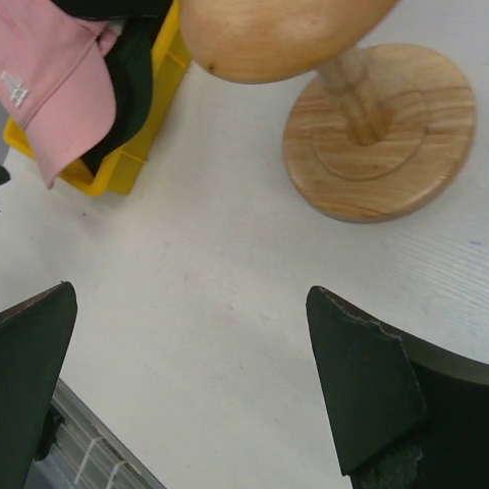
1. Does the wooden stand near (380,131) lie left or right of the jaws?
right
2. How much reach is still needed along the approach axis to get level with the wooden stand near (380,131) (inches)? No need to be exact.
8 inches
